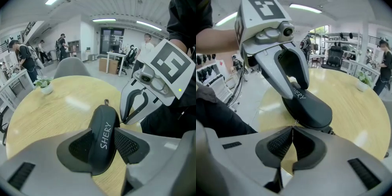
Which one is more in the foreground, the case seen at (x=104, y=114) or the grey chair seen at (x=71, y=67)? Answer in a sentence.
Of the two, the case seen at (x=104, y=114) and the grey chair seen at (x=71, y=67), the one nearest the camera is the case.
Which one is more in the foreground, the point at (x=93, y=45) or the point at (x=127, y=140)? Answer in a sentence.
Of the two, the point at (x=93, y=45) and the point at (x=127, y=140), the one nearest the camera is the point at (x=127, y=140).
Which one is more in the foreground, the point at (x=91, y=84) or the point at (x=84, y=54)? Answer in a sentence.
Of the two, the point at (x=91, y=84) and the point at (x=84, y=54), the one nearest the camera is the point at (x=91, y=84).
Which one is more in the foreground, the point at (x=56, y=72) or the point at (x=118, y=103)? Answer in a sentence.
Of the two, the point at (x=56, y=72) and the point at (x=118, y=103), the one nearest the camera is the point at (x=118, y=103).
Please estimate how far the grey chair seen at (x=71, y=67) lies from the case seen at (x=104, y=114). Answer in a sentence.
The direct distance between the grey chair seen at (x=71, y=67) and the case seen at (x=104, y=114) works out to 69.3 centimeters.
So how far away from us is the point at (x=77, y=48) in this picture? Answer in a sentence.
From where the picture was taken, the point at (x=77, y=48) is about 292.0 centimeters away.
